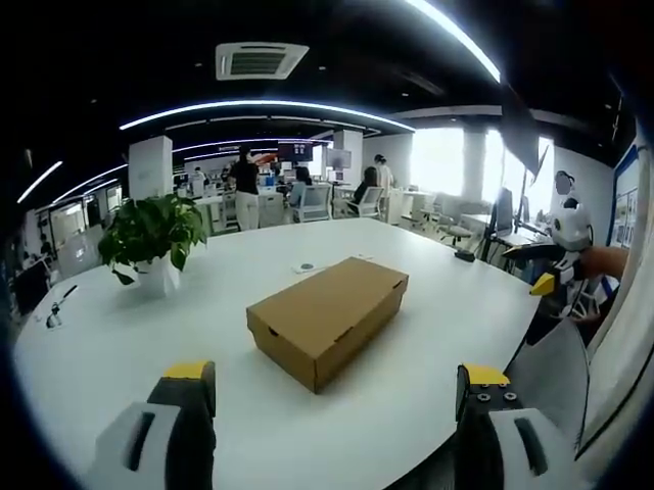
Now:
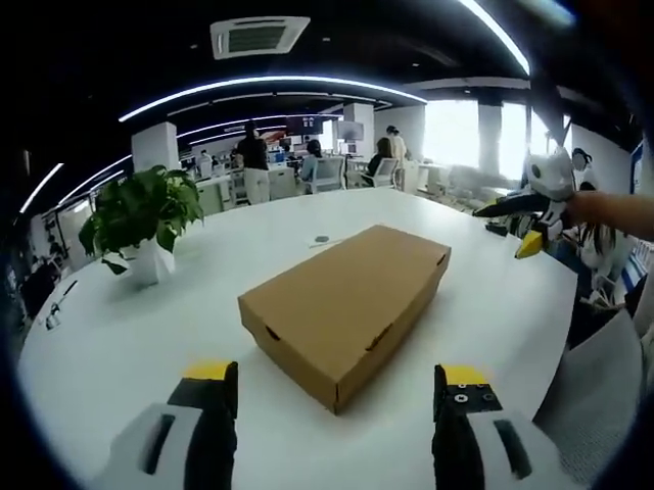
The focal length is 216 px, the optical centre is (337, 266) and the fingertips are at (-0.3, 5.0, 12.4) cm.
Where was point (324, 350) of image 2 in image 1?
[307, 340]
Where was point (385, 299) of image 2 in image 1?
[350, 312]
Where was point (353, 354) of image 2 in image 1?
[325, 343]
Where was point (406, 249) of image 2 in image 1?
[371, 277]
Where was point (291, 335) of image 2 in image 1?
[285, 332]
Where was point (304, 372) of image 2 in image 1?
[292, 358]
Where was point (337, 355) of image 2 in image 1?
[315, 344]
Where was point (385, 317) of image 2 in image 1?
[349, 323]
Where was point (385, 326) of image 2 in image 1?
[347, 328]
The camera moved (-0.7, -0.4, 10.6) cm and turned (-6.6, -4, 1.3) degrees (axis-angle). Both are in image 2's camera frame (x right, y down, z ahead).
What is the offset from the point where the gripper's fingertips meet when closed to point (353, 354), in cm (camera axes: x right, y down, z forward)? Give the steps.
Match in image 1: (325, 343)
Lens distortion: small
With the camera's turn undone = (325, 343) rotated by (6.6, 4, -1.3) degrees = (342, 316)
Shift in y = 316 − 354 = -38 px
Pixels from centre = 316 − 266 = 50 px
Depth = (focal length × move down − pixels from centre × move ahead) / shift = (216 × (-0.4) − 50 × 10.6) / (-38) = (-86.4 − 530) / (-38) = -616.4 / (-38) = 16.2 cm
Right of the camera ≈ 1.3 cm
Down from the camera ≈ 7.1 cm
Offset = (right, down, depth) − fingertips = (1.3, 7.1, 16.2) − (-0.3, 5.0, 12.4) = (1.6, 2.1, 3.8) cm
Between the fingers? no
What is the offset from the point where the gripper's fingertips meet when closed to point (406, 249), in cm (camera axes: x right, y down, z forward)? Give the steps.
Match in image 1: (371, 277)
Lens distortion: too large to triangulate
Estimated depth ≈ 32.6 cm
Right of the camera ≈ 10.8 cm
Down from the camera ≈ -2.7 cm
Offset = (right, down, depth) − fingertips = (10.8, -2.7, 32.6) − (-0.3, 5.0, 12.4) = (11.1, -7.7, 20.2) cm
Between the fingers? no
